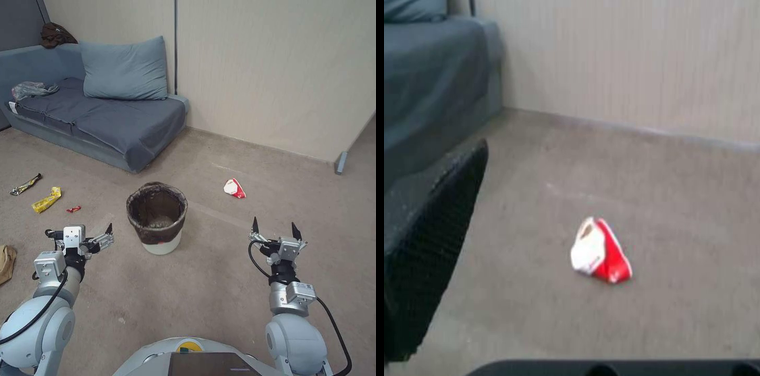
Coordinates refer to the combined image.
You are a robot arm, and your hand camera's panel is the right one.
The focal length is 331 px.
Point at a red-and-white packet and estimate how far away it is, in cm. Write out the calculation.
Pixel: (600, 252)
Edge pixels: (575, 239), (628, 259)
Size in the image = √((628 − 575)² + (259 − 239)²) = 57 px
True size ≈ 12.6 cm
Distance = focal length × true size / size in the image = 331 × 12.6 / 57 = 73.2 cm
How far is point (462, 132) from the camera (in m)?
1.194
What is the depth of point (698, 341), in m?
0.585
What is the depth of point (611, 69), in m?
1.283
